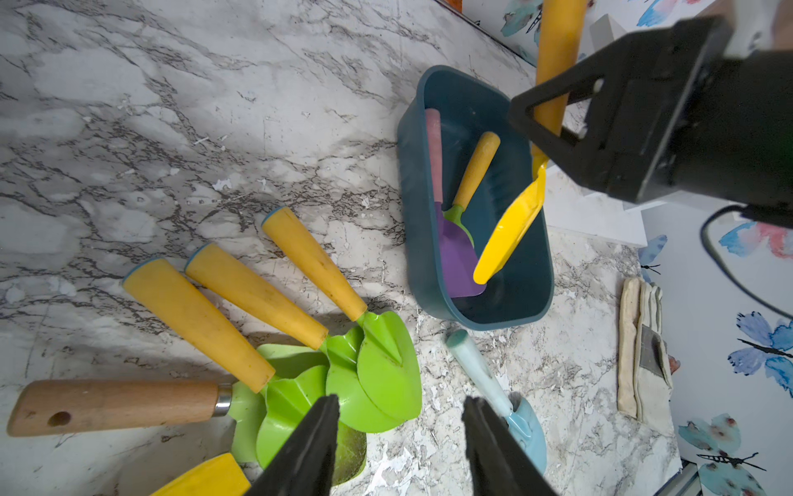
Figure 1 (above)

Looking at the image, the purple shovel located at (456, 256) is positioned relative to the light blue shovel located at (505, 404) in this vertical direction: up.
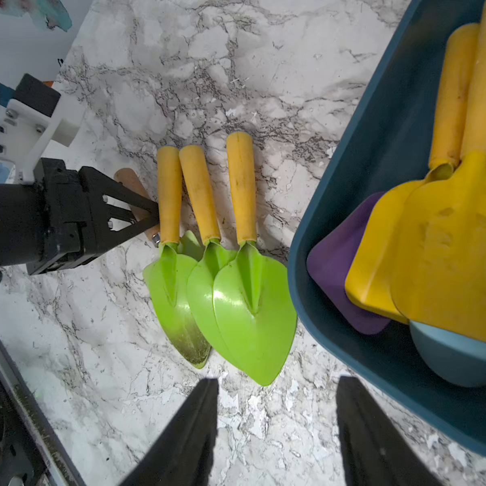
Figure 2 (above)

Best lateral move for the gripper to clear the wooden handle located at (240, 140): right.
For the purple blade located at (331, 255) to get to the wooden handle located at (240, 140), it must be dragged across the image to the left.
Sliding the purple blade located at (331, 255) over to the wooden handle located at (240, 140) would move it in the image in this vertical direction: up.
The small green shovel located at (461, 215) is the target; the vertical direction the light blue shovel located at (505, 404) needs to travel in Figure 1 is up.
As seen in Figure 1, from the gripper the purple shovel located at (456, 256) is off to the right.
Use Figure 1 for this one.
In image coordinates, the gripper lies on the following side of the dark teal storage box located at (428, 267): left.
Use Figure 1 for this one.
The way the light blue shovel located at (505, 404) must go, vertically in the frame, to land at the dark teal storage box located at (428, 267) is up.
